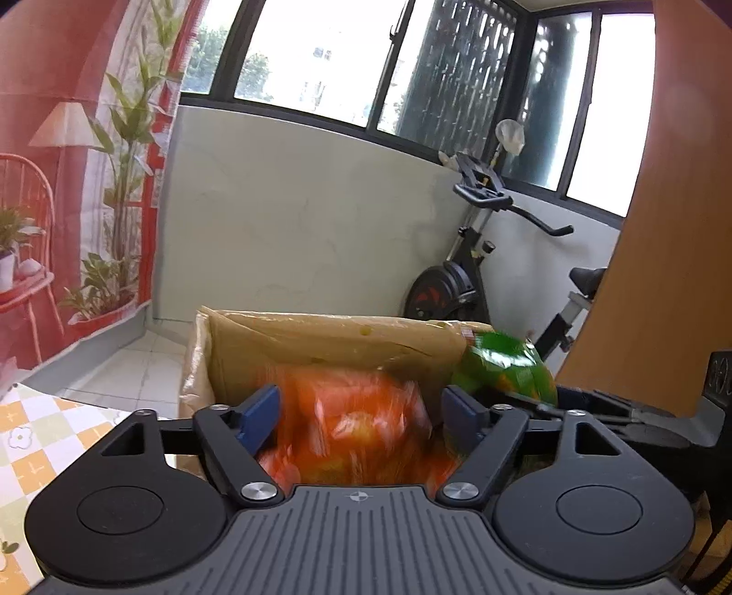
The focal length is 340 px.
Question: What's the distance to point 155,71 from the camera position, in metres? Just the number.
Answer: 0.74

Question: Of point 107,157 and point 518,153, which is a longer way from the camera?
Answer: point 518,153

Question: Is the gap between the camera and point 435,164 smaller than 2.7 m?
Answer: yes

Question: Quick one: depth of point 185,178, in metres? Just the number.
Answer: 1.22

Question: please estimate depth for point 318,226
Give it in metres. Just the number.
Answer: 1.50

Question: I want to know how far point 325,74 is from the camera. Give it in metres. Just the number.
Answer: 1.33

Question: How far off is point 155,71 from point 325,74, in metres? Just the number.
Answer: 0.84

